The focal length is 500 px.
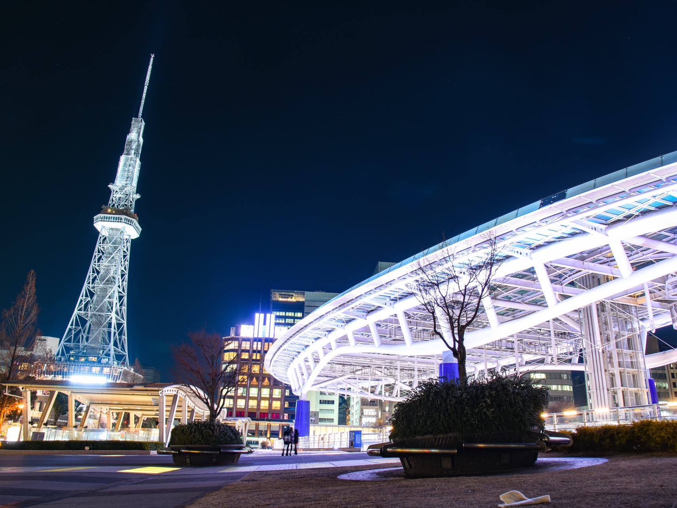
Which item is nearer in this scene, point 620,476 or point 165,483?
point 620,476

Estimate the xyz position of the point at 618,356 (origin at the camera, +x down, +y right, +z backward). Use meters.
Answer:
(6.87, 18.74, -33.26)

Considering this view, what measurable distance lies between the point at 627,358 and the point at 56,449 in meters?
36.1

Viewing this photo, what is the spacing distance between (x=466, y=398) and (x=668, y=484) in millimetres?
4188

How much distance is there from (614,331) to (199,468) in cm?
2898

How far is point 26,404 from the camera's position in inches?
1286

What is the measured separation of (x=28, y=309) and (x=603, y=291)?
37131 mm

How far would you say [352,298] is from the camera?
34.1 meters

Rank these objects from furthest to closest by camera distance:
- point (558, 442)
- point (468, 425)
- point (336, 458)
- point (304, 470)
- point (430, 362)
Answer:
1. point (430, 362)
2. point (336, 458)
3. point (304, 470)
4. point (558, 442)
5. point (468, 425)

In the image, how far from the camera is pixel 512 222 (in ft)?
74.2

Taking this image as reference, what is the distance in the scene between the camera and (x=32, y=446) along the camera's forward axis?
2752 centimetres

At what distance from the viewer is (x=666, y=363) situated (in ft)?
158

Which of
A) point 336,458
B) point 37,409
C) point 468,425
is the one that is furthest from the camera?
point 37,409

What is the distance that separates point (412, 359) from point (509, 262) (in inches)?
1251

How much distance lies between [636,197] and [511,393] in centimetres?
1405

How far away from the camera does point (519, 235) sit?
908 inches

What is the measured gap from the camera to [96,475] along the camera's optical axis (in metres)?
12.3

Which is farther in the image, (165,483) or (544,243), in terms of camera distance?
(544,243)

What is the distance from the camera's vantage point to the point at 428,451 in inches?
364

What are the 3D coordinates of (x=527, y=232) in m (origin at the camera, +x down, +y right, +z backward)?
(-0.97, 8.68, -22.82)

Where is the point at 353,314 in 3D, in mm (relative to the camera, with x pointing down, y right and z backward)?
(4579, 1174, -37459)

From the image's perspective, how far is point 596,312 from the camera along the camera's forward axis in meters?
33.0
